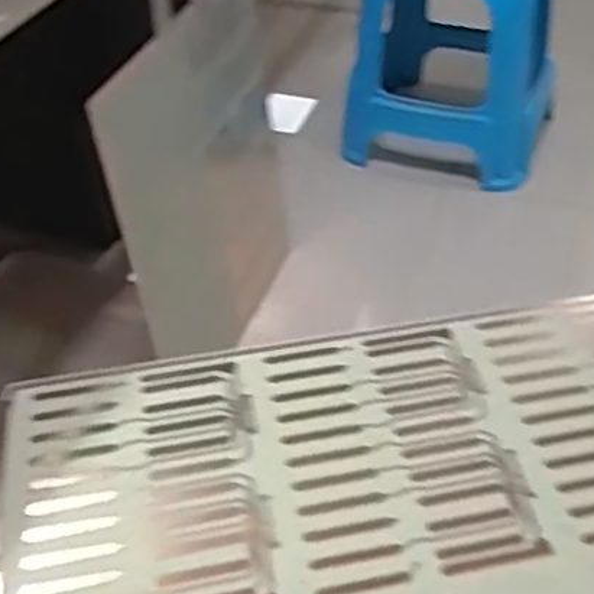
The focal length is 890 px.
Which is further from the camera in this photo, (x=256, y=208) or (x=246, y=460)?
(x=256, y=208)

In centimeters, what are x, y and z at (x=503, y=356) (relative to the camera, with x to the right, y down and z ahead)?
(14.7, 4.2, 62.6)

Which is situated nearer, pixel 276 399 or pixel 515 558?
pixel 515 558

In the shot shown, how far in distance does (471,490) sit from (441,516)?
27 mm

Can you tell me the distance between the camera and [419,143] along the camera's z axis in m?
1.606

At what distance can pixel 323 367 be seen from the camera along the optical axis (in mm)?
628

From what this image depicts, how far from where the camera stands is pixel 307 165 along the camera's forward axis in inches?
63.70

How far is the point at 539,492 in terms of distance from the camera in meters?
0.537

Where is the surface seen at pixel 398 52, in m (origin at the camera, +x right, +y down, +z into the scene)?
(0.209, -0.501, 1.830)

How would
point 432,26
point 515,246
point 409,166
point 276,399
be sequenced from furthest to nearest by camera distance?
point 432,26 > point 409,166 > point 515,246 > point 276,399

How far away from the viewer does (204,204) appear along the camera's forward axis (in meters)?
1.126

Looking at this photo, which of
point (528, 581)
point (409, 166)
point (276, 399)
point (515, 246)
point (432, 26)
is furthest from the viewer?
point (432, 26)

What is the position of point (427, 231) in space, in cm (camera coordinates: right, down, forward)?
(21.8, -10.9, 148.6)

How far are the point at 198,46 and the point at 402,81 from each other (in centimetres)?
89.9

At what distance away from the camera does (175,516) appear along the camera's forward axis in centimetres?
53.7

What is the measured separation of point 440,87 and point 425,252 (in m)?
0.644

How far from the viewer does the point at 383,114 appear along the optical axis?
1.602 metres

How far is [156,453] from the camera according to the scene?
575mm

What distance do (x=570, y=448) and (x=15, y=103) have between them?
3.163 ft

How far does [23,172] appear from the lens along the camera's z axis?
1.328 meters

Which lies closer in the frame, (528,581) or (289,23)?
(528,581)

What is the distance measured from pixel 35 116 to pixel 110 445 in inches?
32.11

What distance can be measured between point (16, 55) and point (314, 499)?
2.934 ft
